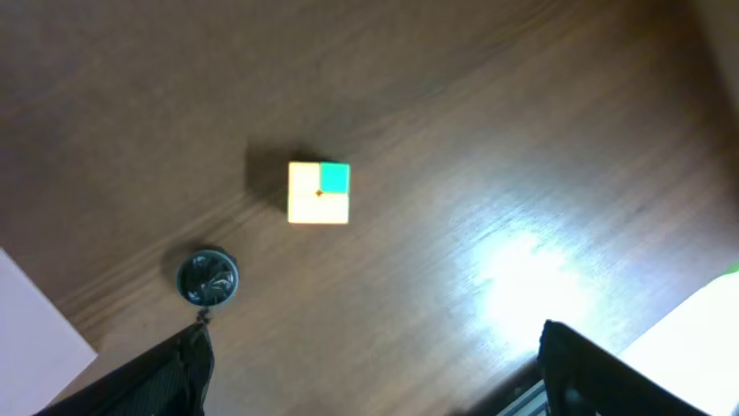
Is the cube within 3 cm of the gripper's line of approach? Answer yes or no.
Answer:
No
What is the depth gap between the gripper fingertips and the cube, along the approach direction only?
Answer:
21.6 cm
